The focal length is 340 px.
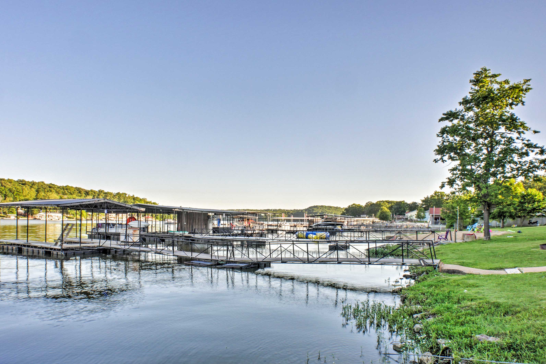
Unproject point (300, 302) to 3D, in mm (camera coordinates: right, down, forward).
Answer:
(1238, 5397, 15371)

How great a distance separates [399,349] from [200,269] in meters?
16.7

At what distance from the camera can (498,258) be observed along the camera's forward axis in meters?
18.6

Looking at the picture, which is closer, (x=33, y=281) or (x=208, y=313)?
(x=208, y=313)

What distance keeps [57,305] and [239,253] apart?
17803 millimetres

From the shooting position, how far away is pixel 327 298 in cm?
1599

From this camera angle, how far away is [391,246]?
3372cm

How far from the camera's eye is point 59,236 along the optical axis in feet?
146

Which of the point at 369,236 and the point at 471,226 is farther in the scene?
the point at 471,226

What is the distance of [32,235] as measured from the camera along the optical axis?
177 feet

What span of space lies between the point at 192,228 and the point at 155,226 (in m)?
6.74

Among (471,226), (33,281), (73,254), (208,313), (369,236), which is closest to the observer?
(208,313)

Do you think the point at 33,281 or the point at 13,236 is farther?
the point at 13,236

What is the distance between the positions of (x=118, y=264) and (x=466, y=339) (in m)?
24.8

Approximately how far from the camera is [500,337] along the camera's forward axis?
809cm

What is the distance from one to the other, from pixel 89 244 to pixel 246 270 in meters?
18.9

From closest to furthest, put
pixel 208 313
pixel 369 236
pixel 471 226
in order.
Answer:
pixel 208 313
pixel 369 236
pixel 471 226

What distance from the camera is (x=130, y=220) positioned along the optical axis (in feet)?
148

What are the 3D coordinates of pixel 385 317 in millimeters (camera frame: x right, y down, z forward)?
(3978, 4826, 12227)

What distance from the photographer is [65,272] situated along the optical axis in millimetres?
22360

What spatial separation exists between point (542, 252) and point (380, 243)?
24.0 meters

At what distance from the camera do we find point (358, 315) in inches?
502

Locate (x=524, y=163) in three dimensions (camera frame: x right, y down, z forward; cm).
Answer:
(2053, -148, 2814)
